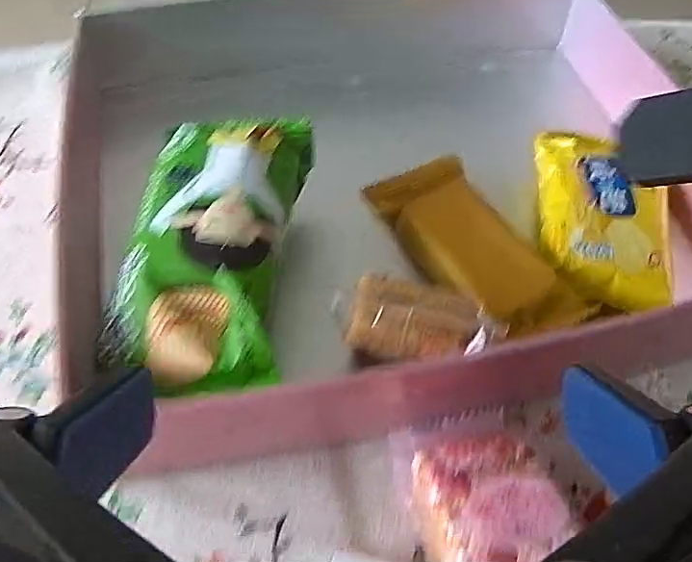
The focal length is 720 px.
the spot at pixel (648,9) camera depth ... 97.7 cm
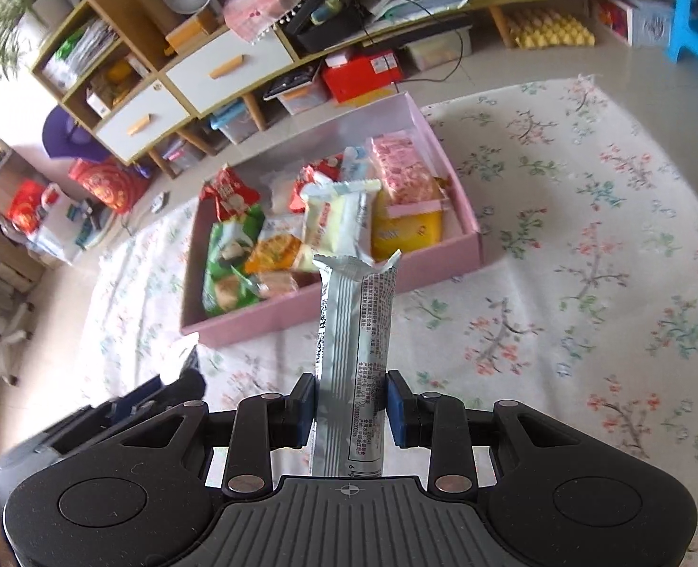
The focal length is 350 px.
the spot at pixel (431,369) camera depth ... 22.6 cm
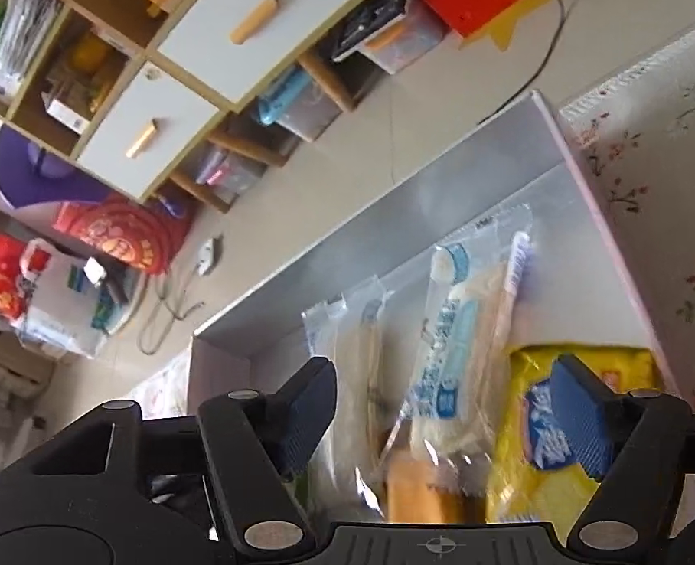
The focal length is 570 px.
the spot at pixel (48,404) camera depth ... 213.7 cm
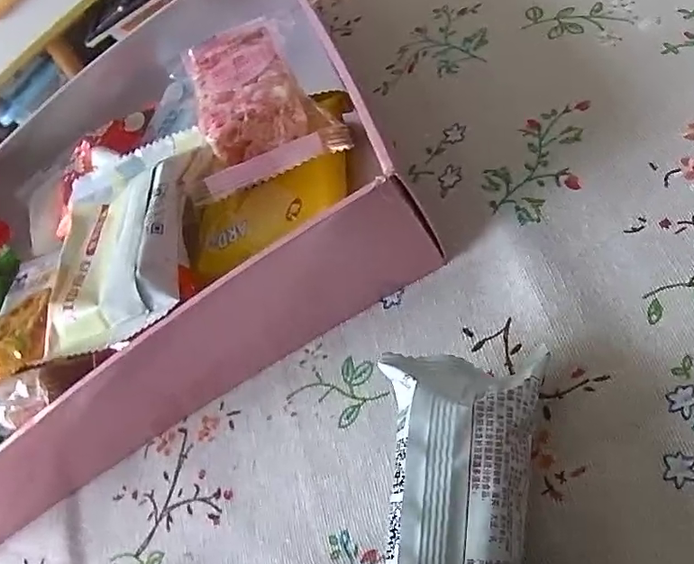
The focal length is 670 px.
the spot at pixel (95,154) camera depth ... 27.5 cm
